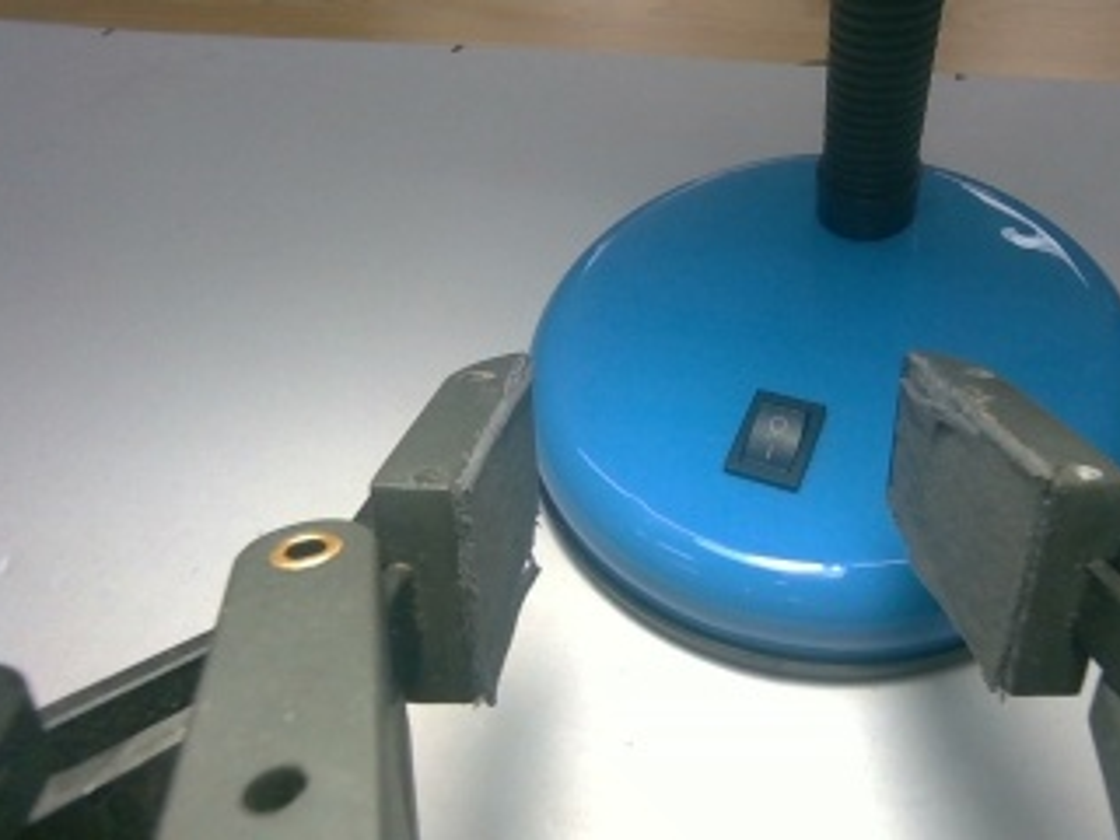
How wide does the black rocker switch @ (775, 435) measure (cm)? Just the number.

1.5

